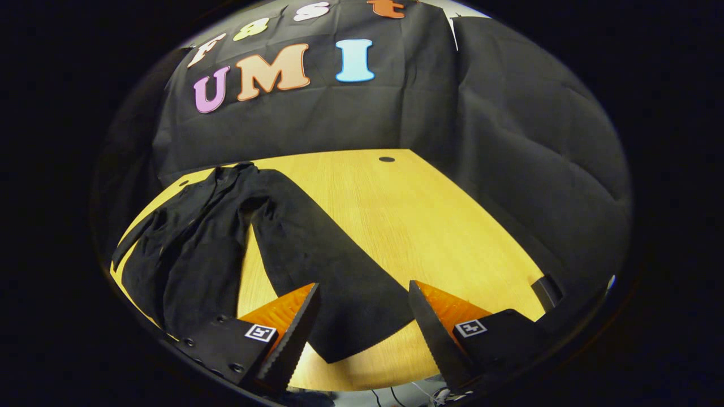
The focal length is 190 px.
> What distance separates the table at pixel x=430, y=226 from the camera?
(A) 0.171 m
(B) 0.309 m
B
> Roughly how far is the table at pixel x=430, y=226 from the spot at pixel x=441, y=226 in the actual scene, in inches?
0.9 in
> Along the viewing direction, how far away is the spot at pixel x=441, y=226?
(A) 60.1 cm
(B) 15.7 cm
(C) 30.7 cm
C
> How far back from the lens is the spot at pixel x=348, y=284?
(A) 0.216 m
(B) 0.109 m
A
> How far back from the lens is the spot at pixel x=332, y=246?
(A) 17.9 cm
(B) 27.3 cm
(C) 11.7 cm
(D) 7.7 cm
B
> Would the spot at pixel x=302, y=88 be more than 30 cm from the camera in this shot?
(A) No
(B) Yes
B
